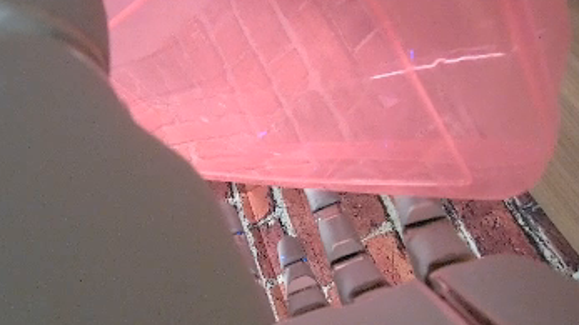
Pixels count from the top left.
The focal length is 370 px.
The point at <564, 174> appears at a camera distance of 15 inches.
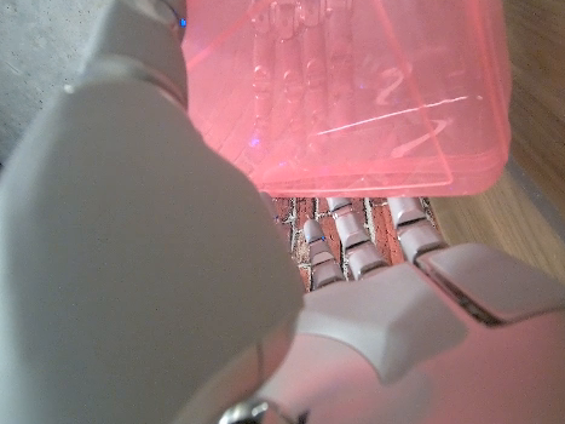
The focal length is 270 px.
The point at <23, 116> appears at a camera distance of 40 inches.
